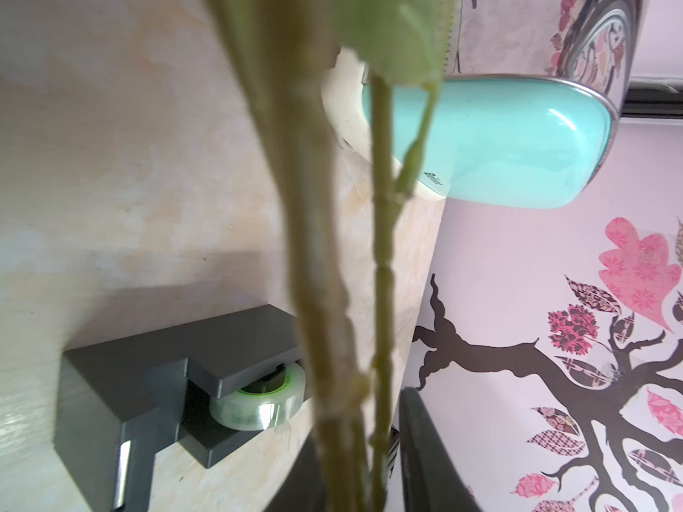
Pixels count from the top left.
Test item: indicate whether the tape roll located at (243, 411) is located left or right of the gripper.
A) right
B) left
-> B
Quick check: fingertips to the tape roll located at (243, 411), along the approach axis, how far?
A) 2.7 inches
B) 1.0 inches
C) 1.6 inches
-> B
